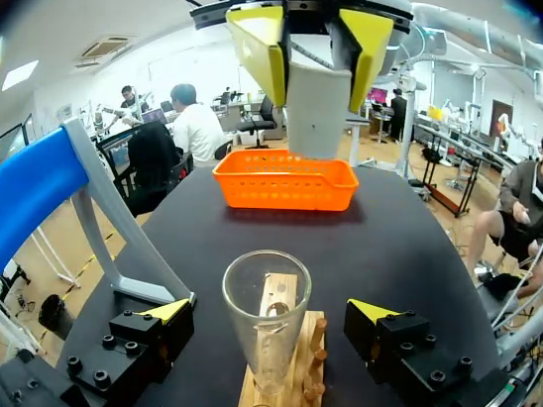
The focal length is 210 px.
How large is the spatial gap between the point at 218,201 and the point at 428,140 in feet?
18.119

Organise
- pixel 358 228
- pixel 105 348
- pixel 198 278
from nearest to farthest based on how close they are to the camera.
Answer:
pixel 105 348 < pixel 198 278 < pixel 358 228

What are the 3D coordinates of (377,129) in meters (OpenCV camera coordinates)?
(2.375, -1.740, 4.150)

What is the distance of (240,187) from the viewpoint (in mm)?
424

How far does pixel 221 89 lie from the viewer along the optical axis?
458.3cm

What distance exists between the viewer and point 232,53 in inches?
161.53

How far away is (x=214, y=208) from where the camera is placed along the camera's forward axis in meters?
0.469

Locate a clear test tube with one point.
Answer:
(267, 310)

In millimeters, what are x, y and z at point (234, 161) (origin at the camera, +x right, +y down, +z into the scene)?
(-93, -106, 521)

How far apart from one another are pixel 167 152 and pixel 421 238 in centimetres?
120.3

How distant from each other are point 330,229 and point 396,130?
4535 millimetres

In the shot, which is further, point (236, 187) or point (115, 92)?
point (115, 92)

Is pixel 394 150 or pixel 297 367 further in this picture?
pixel 394 150

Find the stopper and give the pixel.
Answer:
(317, 101)

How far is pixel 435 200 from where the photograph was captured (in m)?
1.881

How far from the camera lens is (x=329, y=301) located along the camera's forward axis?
0.254 meters

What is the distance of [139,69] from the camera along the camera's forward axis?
4.268m

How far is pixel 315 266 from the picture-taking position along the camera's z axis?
31.0cm

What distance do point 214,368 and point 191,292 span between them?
0.379 feet
